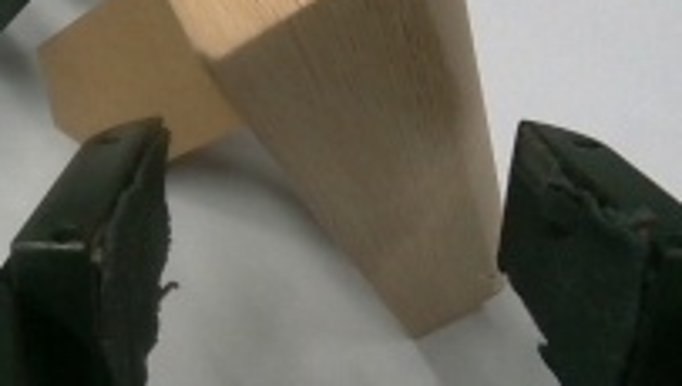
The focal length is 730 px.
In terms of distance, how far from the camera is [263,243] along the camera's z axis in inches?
7.24

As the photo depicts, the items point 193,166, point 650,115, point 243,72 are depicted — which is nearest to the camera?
point 243,72

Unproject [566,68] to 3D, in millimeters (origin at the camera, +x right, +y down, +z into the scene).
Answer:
(68, -38, 229)

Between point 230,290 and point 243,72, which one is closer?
point 243,72

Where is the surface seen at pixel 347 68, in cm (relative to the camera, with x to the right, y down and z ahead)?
(0.1, -1.3, 7.9)

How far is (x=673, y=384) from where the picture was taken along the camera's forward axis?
0.251ft

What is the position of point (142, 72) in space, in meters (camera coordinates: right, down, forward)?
(-0.044, -0.027, 0.158)

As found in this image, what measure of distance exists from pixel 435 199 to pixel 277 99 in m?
0.03

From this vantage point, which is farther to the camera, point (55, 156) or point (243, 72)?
point (55, 156)

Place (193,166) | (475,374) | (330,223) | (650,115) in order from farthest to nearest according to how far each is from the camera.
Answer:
(650,115) > (193,166) > (475,374) > (330,223)

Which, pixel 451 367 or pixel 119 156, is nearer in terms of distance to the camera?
pixel 119 156

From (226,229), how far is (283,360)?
3.7 cm

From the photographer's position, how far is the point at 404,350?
0.565ft

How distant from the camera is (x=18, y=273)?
0.223 feet

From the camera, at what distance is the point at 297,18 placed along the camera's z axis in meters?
0.07

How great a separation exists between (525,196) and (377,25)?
32 mm

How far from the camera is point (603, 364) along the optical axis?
3.17 inches

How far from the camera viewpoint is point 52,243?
6.7 cm

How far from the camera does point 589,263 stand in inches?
3.24

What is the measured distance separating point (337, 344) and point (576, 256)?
0.311 feet

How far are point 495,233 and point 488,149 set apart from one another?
0.04 m

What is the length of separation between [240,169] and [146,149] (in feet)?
0.35

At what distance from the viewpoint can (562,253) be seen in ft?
0.29
